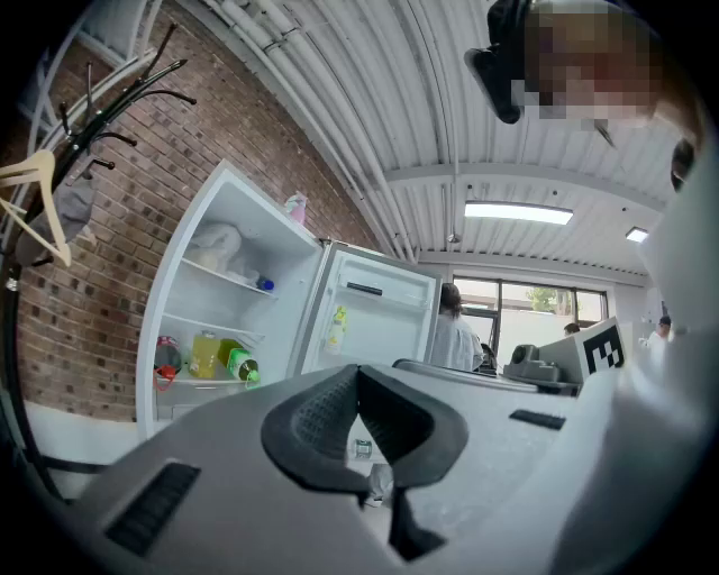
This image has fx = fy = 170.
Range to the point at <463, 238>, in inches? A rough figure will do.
About 101 inches
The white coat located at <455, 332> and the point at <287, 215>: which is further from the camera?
The white coat located at <455, 332>
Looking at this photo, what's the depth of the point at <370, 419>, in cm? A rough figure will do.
About 9 centimetres
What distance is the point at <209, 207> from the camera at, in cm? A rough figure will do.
About 43 centimetres
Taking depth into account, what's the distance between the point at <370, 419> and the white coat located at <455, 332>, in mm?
About 970 millimetres
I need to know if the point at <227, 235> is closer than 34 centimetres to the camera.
No
